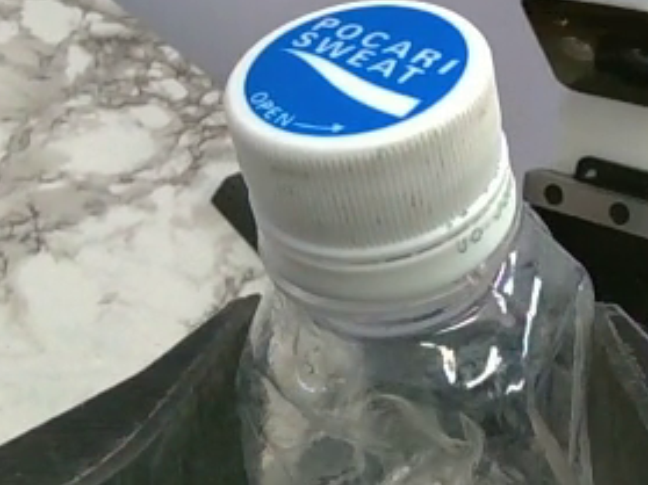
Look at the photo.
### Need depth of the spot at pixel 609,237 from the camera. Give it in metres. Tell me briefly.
It's about 0.231 metres away.

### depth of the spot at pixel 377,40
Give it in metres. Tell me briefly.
I'd estimate 0.111 metres.

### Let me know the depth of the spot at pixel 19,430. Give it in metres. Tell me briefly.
Close to 0.470 metres.

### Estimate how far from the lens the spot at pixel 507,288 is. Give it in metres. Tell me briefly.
Depth: 0.122 metres.

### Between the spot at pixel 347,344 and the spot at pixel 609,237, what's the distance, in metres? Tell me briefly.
~0.131 metres

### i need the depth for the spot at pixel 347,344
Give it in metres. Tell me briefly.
It's 0.122 metres away.

